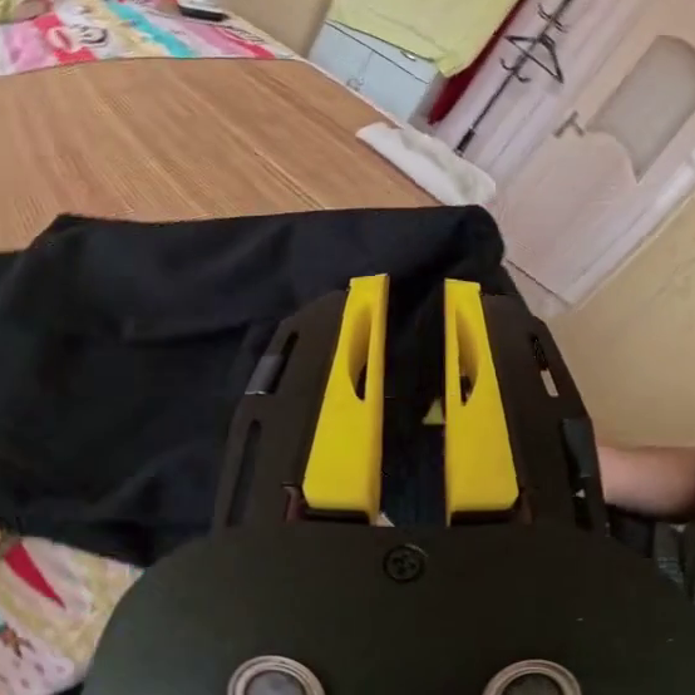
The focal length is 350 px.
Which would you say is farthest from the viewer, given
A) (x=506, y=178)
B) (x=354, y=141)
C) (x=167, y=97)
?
(x=506, y=178)

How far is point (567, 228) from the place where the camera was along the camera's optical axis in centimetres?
199.8

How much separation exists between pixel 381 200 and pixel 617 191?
2044mm

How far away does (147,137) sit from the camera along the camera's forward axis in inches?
19.72

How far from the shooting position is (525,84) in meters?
1.623

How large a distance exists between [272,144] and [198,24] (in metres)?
0.943

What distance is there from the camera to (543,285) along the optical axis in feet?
7.620

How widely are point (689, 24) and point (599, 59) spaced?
2.383ft

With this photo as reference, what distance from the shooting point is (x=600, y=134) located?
5.066ft

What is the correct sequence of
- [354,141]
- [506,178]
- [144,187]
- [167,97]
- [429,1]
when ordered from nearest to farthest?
[144,187], [167,97], [354,141], [429,1], [506,178]

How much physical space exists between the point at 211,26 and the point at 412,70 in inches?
49.05

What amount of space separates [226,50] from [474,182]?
0.925 m

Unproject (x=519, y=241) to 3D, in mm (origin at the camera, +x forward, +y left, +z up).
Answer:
(2218, -1209, 732)

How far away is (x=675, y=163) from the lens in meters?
1.370

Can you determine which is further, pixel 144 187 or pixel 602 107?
pixel 602 107

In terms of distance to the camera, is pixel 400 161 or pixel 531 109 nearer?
pixel 400 161

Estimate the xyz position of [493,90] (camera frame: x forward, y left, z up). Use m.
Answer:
(1.747, -0.890, 1.645)

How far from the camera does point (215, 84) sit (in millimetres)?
704

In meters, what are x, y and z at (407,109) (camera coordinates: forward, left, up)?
(1.809, -0.312, 1.429)

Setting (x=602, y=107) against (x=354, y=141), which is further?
(x=602, y=107)

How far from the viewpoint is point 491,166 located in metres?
2.041

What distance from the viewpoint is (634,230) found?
5.770 ft

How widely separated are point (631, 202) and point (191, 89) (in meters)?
2.482
